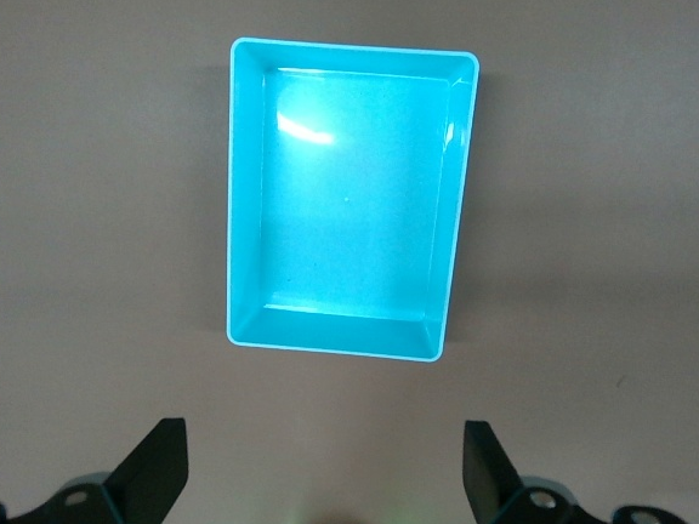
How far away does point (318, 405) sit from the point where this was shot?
65.3 cm
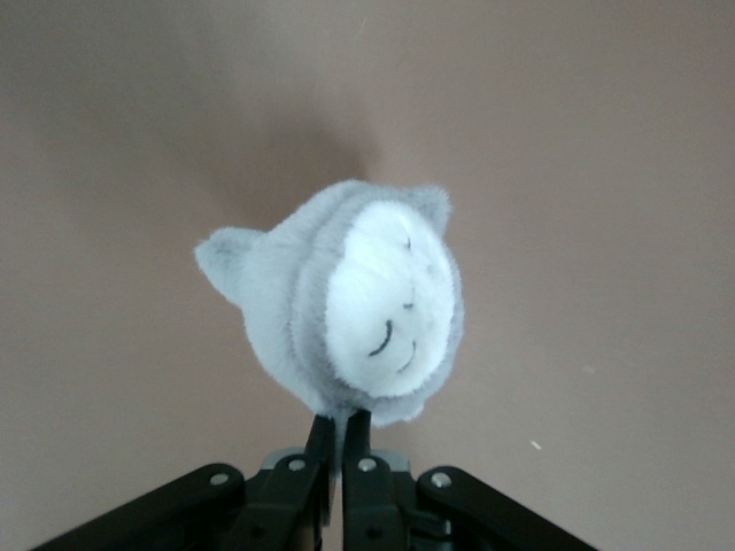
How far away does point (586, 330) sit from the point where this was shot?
29.9 cm
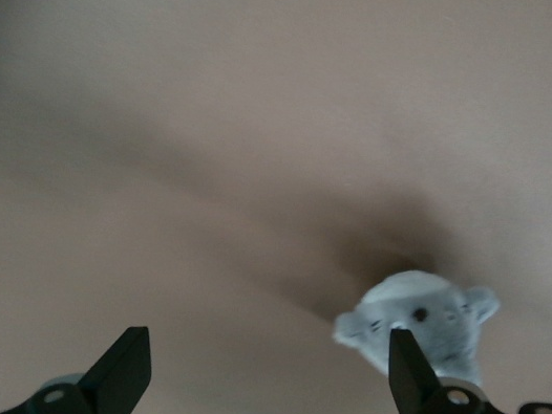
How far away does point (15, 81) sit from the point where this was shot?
27.5 cm
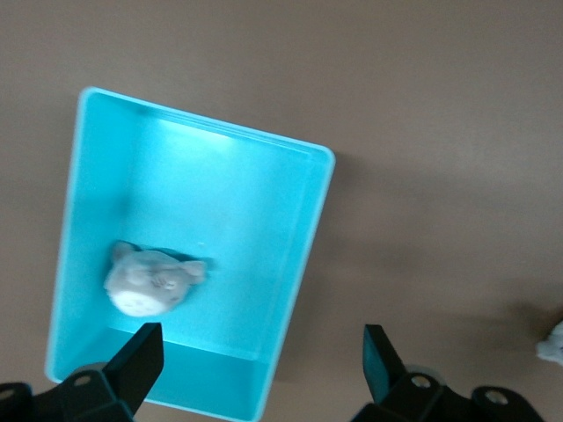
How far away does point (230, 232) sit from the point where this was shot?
44.3 cm
